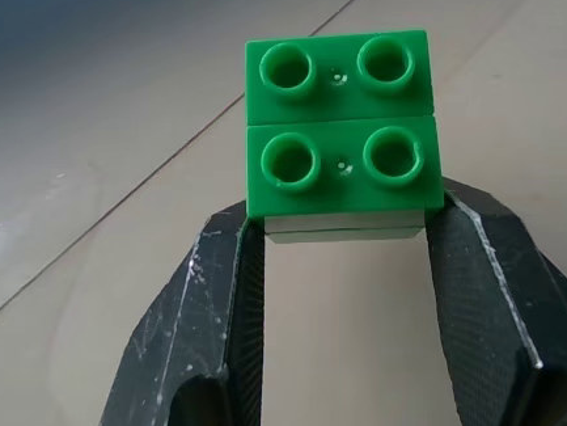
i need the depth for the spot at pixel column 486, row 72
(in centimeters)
16.9 centimeters
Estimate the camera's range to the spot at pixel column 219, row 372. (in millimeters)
61 millimeters
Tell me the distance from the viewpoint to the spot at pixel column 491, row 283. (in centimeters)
6.7 centimeters
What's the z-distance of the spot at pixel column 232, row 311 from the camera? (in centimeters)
6.7 centimeters
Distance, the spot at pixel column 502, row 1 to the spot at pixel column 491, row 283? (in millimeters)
153 millimeters
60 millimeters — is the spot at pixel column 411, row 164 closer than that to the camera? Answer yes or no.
no
